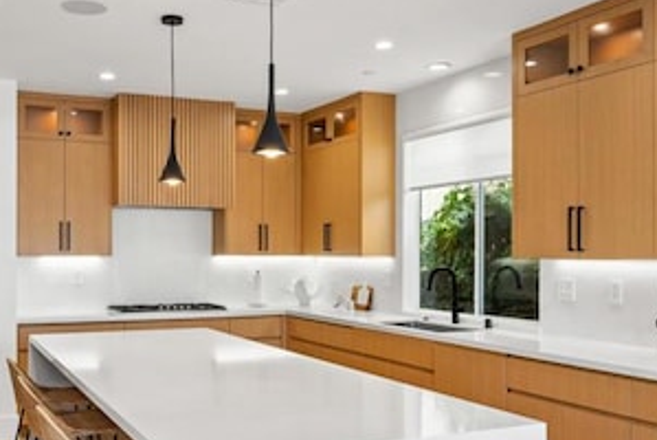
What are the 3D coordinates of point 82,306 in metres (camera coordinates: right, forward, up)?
(-2.07, 6.03, -0.73)

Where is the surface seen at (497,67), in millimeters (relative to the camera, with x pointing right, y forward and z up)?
(1082, 5068, 990)

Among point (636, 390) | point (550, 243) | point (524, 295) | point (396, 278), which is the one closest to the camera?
point (636, 390)

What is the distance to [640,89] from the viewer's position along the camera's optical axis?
12.3 feet

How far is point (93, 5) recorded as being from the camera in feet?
12.3

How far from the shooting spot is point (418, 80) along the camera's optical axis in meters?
5.64

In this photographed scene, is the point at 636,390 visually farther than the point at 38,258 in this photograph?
No

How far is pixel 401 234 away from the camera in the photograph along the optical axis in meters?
6.07

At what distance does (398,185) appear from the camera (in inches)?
241

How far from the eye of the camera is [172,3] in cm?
374

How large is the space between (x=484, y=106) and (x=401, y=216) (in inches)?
48.7

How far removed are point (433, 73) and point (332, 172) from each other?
134cm

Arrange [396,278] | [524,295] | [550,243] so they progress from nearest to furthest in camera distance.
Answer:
1. [550,243]
2. [524,295]
3. [396,278]

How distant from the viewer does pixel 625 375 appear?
3459 mm

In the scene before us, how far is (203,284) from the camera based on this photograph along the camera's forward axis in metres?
6.66

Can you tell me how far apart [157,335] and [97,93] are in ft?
8.28

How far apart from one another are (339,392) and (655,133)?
207 cm

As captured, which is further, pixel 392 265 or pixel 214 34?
pixel 392 265

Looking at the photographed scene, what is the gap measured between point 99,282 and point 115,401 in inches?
154

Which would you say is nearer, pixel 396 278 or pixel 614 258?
pixel 614 258

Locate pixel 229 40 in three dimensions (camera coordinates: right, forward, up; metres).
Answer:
(-0.60, 4.45, 1.07)

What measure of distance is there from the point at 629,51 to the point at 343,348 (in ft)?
9.51

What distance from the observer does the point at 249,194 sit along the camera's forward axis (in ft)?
21.6
